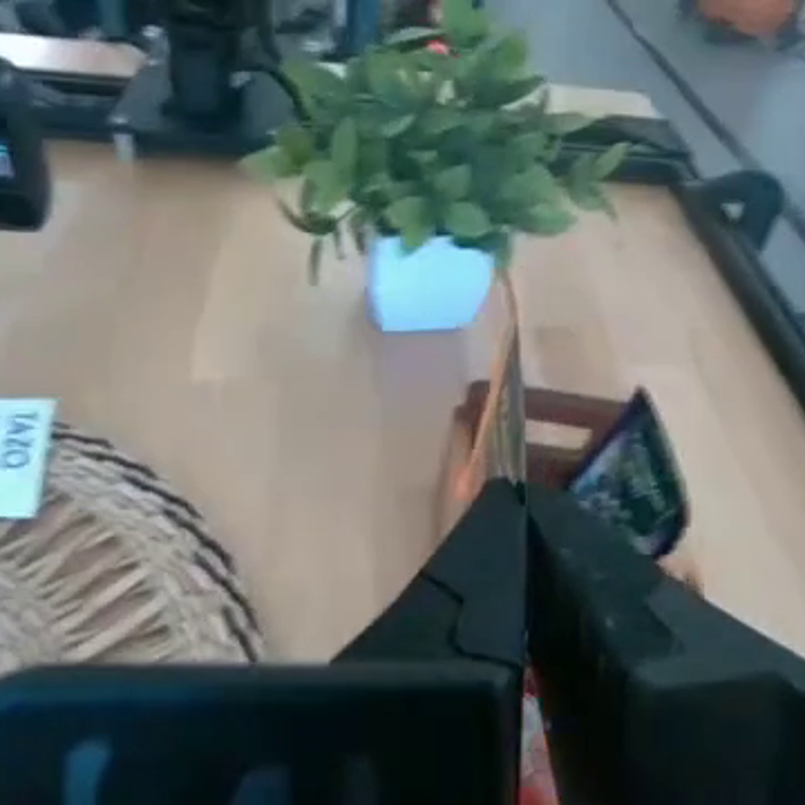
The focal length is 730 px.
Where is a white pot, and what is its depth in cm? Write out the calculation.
Position in the image: (428, 287)
Edges: (367, 283), (490, 283)
Apparent size = 490 - 367 = 123 px
Physical size ~ 6.8 cm
Depth = focal length * physical size / apparent size = 730 * 6.8 / 123 = 40.4 cm
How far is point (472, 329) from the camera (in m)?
0.424
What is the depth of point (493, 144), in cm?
32.6
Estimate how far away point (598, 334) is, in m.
0.436
